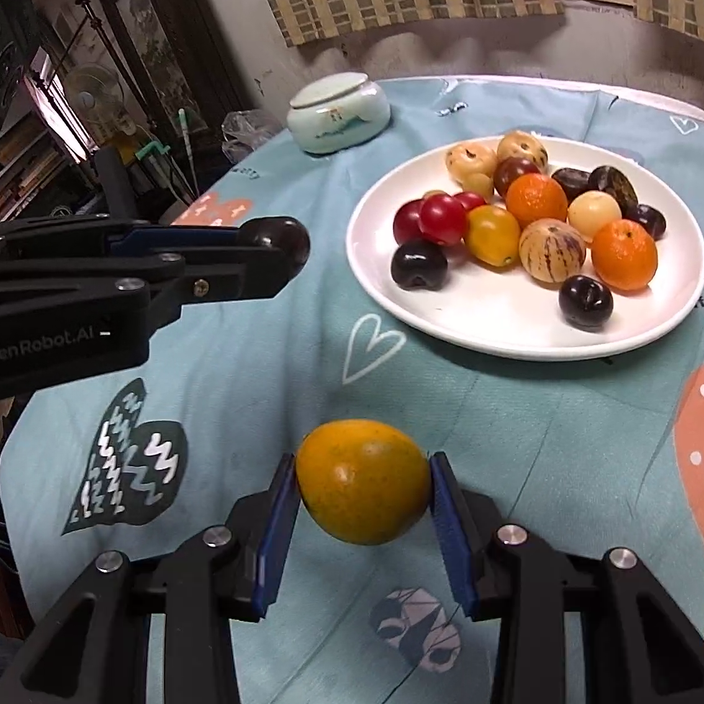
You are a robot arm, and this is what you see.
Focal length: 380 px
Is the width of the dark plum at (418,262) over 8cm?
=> No
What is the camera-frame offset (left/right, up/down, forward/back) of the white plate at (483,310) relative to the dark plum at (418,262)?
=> 3.8cm right, then 2.9cm down, then 0.4cm back
